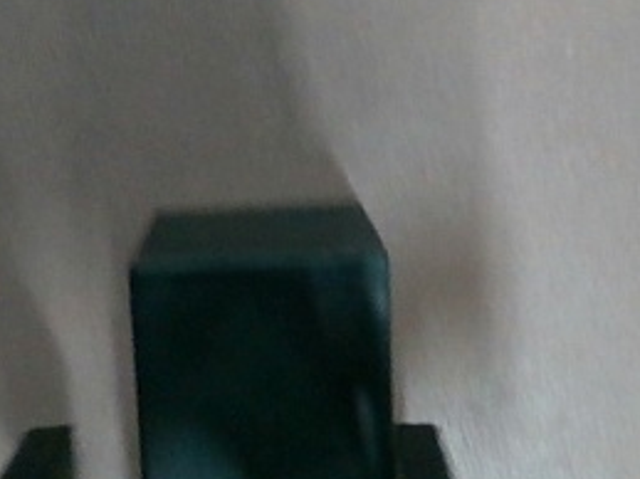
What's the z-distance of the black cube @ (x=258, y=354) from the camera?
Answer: around 12.8 cm
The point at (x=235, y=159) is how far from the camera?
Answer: around 15.5 cm
